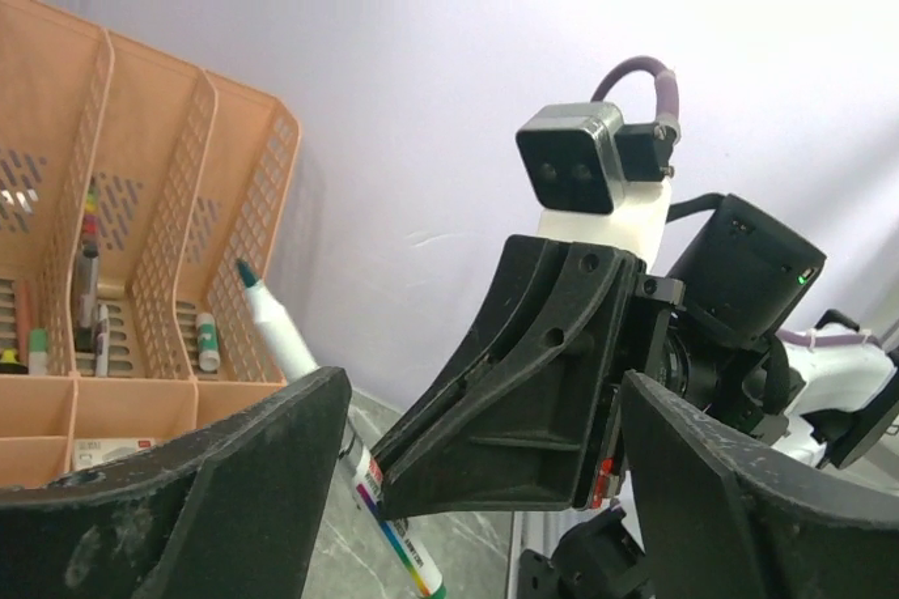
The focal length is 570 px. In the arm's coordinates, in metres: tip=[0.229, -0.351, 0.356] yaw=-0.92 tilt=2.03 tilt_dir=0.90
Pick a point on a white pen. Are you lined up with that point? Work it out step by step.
White pen: at (369, 476)
Going straight down, the gripper lands at: (397, 530)
Offset right in the picture ~ -0.015 m
Offset up in the picture ~ 0.007 m
Picture right, in the arm's axes = (cos(yaw), sin(yaw)) = (cos(-0.92), sin(-0.92)) = (0.606, -0.796)
Picture up, in the arm's axes = (-sin(yaw), cos(yaw)) = (0.796, 0.606)
Move = offset right * picture right + offset up * picture up = -0.015 * (0.606, -0.796) + 0.007 * (0.796, 0.606) = (-0.004, 0.016) m
New position = tip + move = (0.229, -0.351) + (-0.004, 0.016) = (0.225, -0.335) m
Length of the move = sqrt((-0.004)**2 + 0.016**2) = 0.016 m
Lined up (within 0.02 m)? 0.016 < 0.02, so yes
